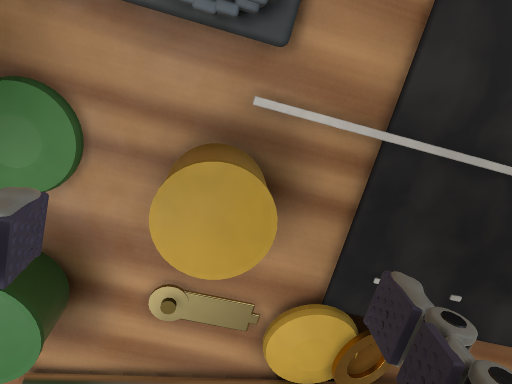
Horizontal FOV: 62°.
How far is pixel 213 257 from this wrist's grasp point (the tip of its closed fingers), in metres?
0.068

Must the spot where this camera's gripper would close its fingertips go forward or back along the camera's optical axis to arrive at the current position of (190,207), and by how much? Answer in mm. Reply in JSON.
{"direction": "forward", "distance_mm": 57}

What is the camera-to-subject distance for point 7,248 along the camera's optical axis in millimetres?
115

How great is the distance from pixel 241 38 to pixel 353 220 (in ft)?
0.415

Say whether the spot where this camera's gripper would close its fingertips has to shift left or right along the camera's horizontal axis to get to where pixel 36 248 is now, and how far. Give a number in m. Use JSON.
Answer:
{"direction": "left", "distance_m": 0.058}

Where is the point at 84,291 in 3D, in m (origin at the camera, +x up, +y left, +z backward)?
(-0.064, 0.110, -0.271)

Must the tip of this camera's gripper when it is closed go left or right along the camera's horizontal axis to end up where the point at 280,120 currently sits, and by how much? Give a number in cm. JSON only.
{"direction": "right", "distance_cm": 2.7}

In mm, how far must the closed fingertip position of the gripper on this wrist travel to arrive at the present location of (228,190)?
61

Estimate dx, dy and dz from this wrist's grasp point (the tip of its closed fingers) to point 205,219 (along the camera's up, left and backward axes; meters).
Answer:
(0.011, 0.012, -0.059)

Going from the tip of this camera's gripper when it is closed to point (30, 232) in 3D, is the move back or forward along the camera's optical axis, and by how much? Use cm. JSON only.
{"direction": "back", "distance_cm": 1.9}

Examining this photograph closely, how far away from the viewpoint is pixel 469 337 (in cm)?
12.2

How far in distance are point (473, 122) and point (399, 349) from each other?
163 mm

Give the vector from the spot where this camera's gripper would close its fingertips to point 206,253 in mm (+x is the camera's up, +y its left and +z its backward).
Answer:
(-7, 12, -65)

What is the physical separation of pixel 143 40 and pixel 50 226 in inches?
4.88

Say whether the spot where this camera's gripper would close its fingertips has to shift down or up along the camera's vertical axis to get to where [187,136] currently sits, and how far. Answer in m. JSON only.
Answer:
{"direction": "up", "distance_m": 0.056}

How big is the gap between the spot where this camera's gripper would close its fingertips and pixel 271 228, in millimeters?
67

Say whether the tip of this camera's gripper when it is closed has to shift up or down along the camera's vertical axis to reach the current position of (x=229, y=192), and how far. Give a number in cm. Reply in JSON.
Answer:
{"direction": "up", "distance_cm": 2.4}

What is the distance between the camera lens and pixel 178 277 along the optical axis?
0.893ft

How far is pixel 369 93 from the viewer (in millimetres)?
242

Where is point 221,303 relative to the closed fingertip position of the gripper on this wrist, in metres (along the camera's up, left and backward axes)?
(-0.049, 0.010, -0.130)
